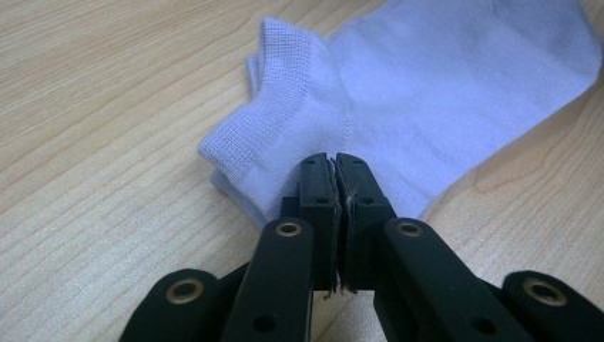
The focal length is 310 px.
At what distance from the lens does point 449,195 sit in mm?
114

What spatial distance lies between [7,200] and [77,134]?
32 millimetres

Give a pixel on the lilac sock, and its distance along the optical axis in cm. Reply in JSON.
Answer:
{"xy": [442, 93], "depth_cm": 13.2}

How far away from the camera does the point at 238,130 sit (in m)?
0.10

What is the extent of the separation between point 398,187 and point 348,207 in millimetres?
36

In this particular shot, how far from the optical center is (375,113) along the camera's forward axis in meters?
0.12

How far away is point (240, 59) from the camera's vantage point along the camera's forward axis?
141 millimetres

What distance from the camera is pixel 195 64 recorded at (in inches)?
5.44

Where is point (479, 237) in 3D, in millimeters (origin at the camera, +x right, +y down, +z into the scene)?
(66, 25, 114)

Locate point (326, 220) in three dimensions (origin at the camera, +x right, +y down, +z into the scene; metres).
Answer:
(0.006, 0.011, 0.073)

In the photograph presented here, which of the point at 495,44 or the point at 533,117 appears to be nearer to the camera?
the point at 533,117

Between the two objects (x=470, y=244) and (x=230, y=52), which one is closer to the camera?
(x=470, y=244)

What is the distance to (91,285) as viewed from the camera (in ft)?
0.32

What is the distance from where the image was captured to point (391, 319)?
0.07m

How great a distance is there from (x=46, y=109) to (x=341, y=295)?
136 millimetres

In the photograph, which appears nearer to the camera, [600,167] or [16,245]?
[16,245]

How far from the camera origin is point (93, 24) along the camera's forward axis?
144 mm
